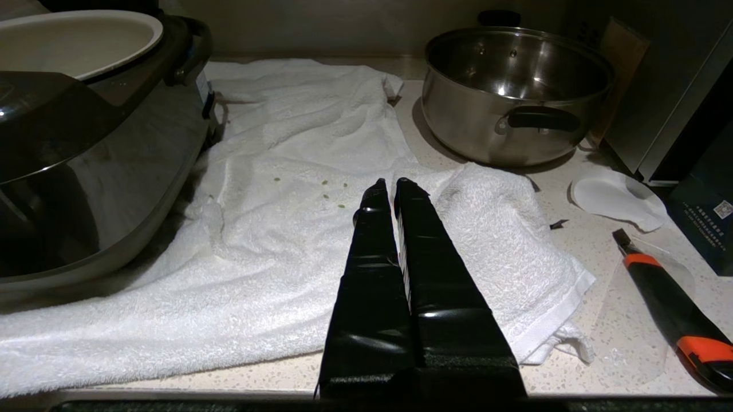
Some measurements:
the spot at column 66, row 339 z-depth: 11.9 inches.
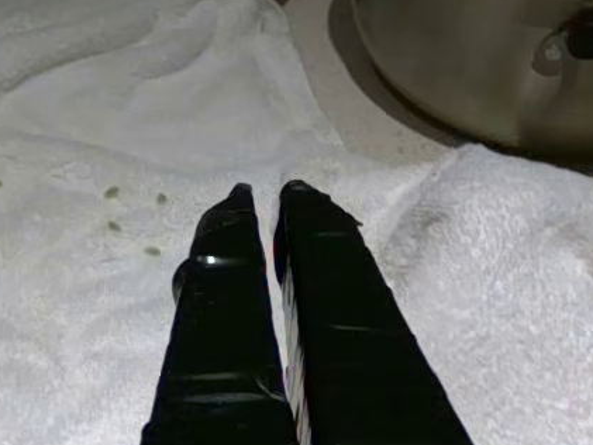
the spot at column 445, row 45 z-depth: 19.1 inches.
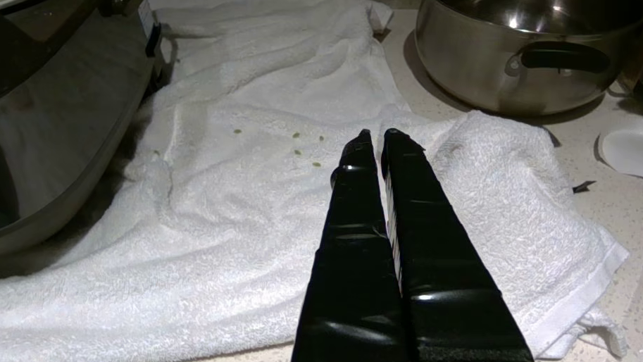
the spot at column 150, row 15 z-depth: 17.9 inches.
